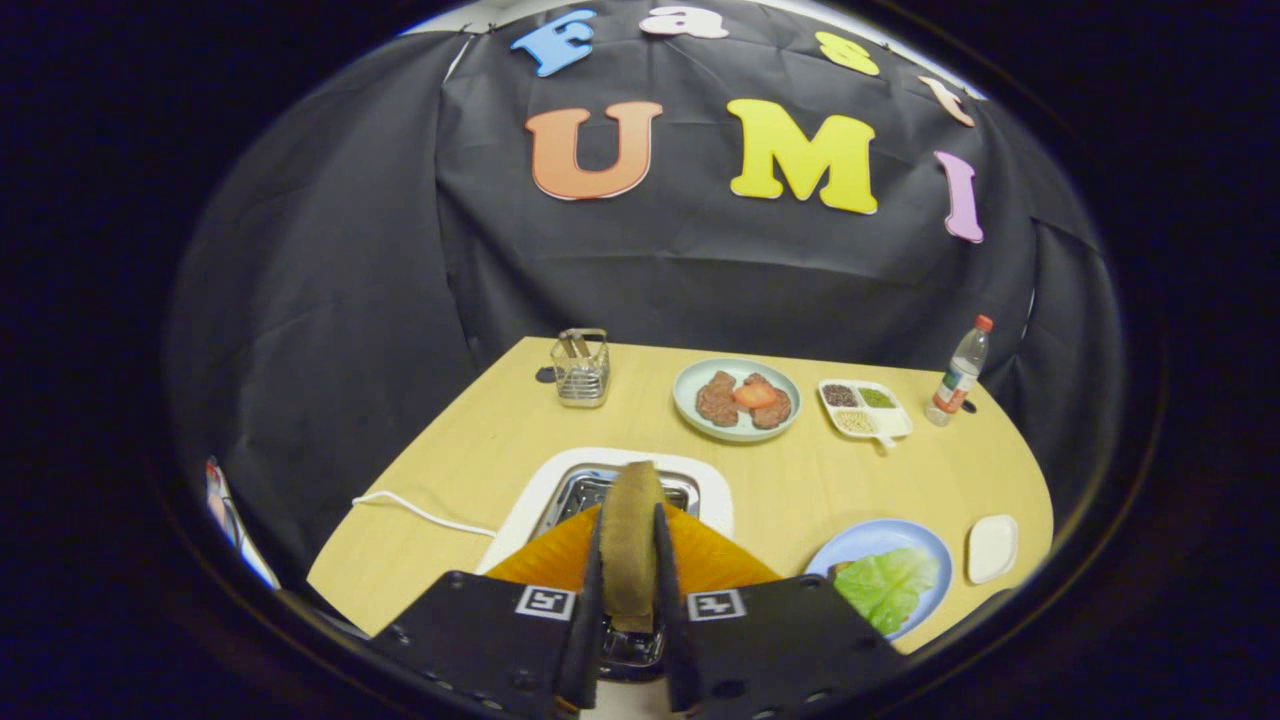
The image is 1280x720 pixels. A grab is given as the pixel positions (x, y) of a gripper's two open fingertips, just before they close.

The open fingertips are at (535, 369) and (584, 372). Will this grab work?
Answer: No

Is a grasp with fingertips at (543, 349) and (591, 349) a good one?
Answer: Yes

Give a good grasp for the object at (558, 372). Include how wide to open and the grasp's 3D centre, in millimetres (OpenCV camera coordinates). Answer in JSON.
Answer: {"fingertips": [[542, 359], [594, 351]], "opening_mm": 77, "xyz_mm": [-117, -19, 457]}

